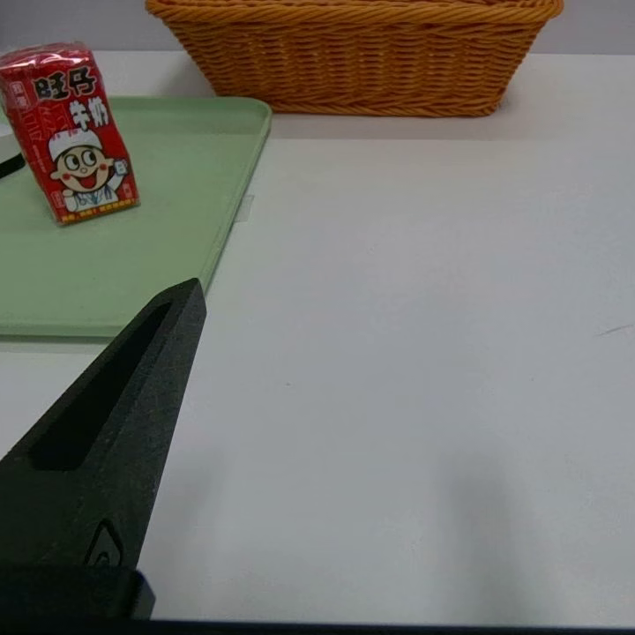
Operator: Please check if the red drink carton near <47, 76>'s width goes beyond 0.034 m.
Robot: Yes.
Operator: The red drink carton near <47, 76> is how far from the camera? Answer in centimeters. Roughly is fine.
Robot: 29
